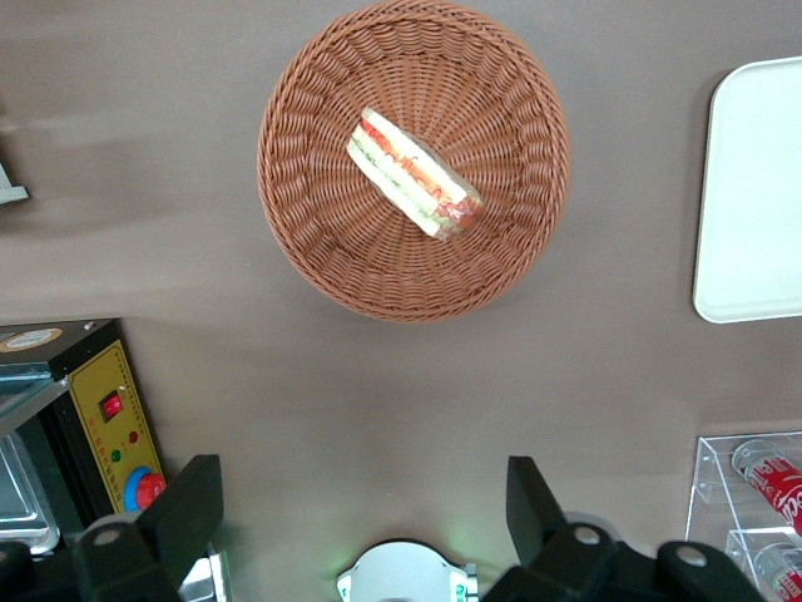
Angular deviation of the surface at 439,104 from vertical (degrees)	85 deg
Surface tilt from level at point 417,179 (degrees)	40 deg
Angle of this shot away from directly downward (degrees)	20 deg
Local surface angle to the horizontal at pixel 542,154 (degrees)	66 deg
